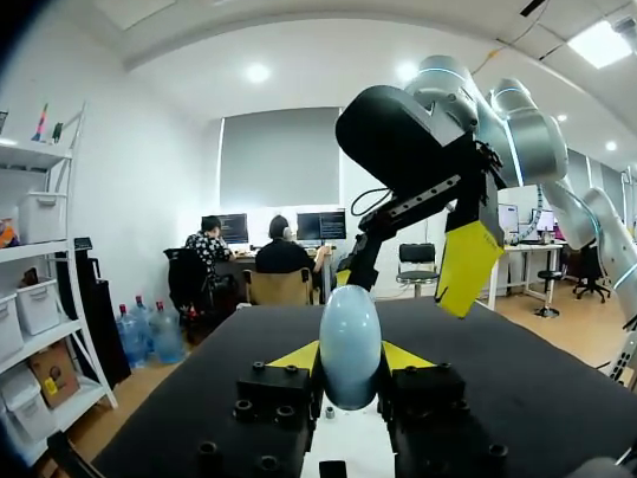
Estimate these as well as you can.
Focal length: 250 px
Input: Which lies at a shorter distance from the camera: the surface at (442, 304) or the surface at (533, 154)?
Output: The surface at (442, 304).
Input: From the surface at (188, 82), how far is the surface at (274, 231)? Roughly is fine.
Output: 184 cm.
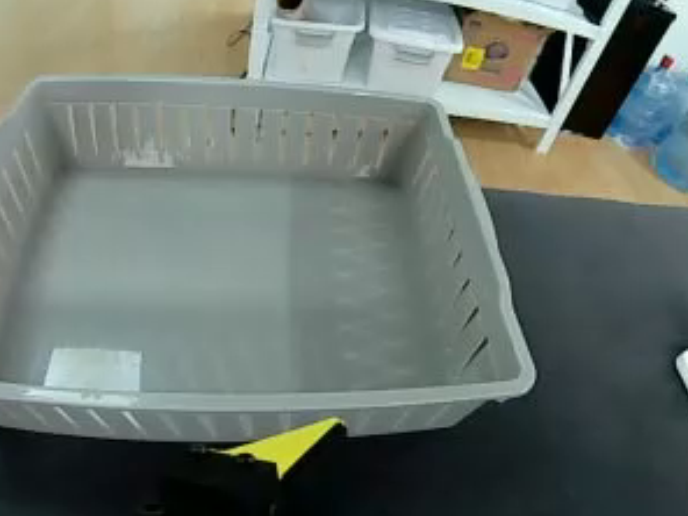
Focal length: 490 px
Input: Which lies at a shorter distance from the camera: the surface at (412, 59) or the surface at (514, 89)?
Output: The surface at (412, 59).
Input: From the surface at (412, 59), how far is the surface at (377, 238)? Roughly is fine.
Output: 130 cm.
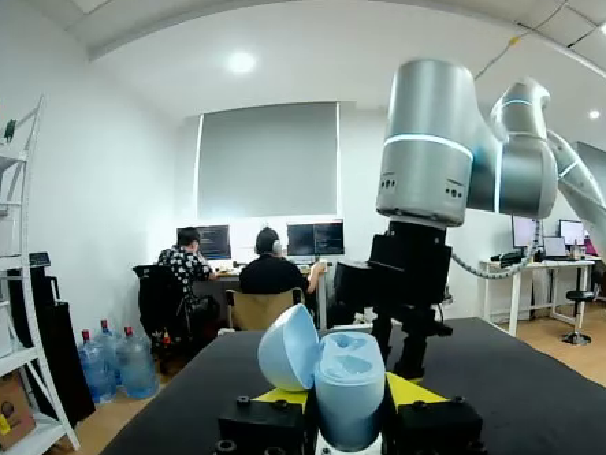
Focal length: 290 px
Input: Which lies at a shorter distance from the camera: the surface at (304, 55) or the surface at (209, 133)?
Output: The surface at (304, 55).
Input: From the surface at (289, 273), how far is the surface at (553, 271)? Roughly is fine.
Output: 299 cm.
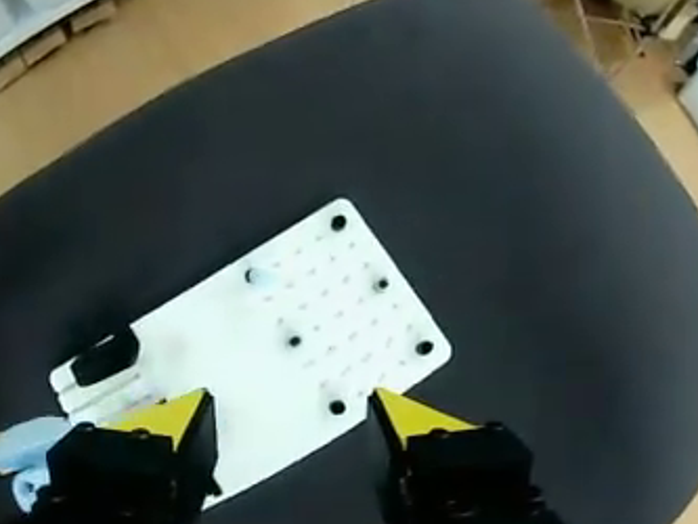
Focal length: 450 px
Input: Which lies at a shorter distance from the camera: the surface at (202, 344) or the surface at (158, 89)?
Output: The surface at (202, 344).
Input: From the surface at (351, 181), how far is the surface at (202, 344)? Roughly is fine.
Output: 18 cm.
